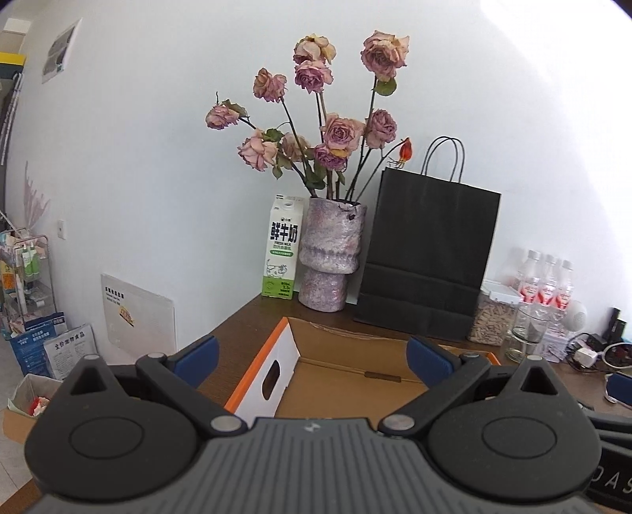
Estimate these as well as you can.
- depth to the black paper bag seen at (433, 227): 56.3 centimetres
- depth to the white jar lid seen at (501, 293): 54.2 centimetres
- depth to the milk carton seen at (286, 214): 64.3 centimetres
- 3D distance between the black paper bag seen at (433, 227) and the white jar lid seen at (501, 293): 21.3 centimetres
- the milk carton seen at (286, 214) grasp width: 7.1 centimetres
